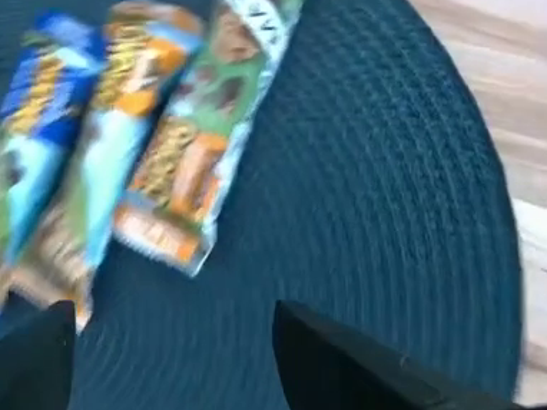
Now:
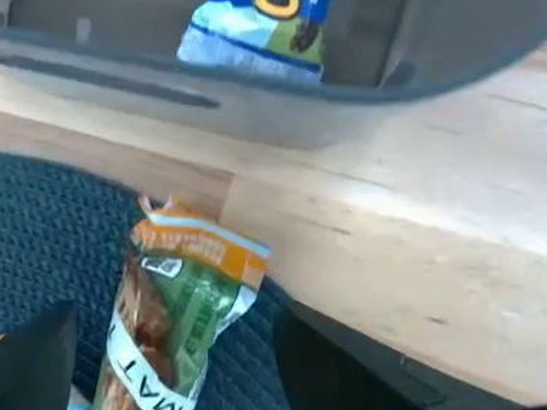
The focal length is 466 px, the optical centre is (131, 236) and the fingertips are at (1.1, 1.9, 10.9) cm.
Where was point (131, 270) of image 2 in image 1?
out of view
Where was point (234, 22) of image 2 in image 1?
out of view
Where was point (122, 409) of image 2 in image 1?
[232, 31]
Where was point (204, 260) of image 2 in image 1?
out of view
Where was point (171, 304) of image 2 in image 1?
out of view
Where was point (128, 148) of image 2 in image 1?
out of view
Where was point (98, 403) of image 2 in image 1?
[209, 34]
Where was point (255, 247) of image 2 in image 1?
out of view
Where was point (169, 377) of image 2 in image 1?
out of view
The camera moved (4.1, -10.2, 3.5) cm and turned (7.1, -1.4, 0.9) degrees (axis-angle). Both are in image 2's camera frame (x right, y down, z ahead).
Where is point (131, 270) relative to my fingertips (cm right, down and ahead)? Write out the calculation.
In image 1: out of view, so can't triangulate
Depth by eye: about 13.7 cm
Right of the camera = (x - centre x) * depth / focal length = (131 - 131) * 13.7 / 466 = 0.0 cm
Down from the camera = (y - centre y) * depth / focal length = (270 - 236) * 13.7 / 466 = 1.0 cm
From the fingertips = (right, down, depth) - fingertips = (0.0, 1.0, 13.7) - (1.1, 1.9, 10.9) = (-1.1, -0.9, 2.8) cm
Between the fingers? no
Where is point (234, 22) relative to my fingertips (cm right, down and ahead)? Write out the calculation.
In image 1: out of view, so can't triangulate
Depth by eye: about 11.8 cm
Right of the camera = (x - centre x) * depth / focal length = (234 - 131) * 11.8 / 466 = 2.6 cm
Down from the camera = (y - centre y) * depth / focal length = (22 - 236) * 11.8 / 466 = -5.4 cm
From the fingertips = (right, down, depth) - fingertips = (2.6, -5.4, 11.8) - (1.1, 1.9, 10.9) = (1.5, -7.3, 0.9) cm
Between the fingers? no
